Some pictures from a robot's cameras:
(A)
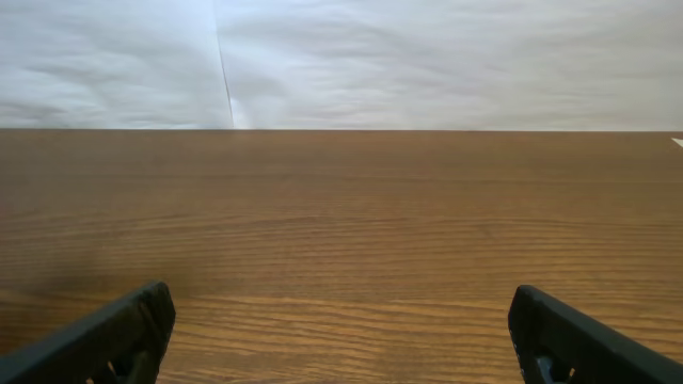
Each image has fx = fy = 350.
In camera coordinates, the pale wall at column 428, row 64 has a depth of 569 millimeters.
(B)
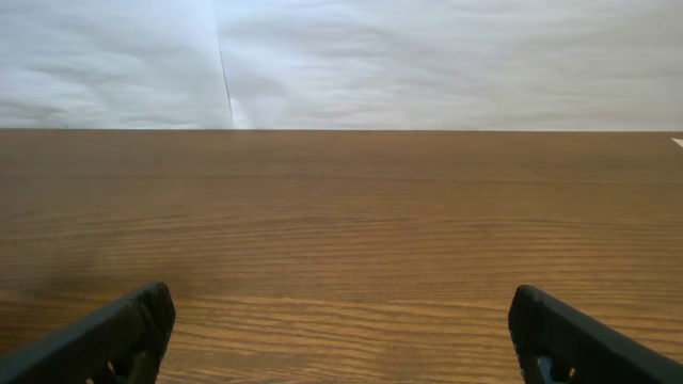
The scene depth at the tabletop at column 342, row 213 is 426 millimeters.
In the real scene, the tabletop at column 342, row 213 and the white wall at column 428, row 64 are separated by 310 millimeters, point to point.
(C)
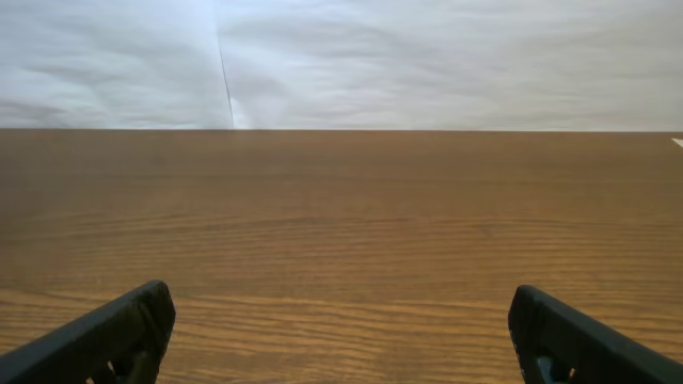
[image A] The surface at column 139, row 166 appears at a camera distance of 532 millimeters.
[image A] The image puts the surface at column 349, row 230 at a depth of 398 millimeters.
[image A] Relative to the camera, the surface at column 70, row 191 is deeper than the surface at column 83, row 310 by 168 millimeters.
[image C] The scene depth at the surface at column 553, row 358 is 81 millimeters.
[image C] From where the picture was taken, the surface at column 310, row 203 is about 445 millimeters away.
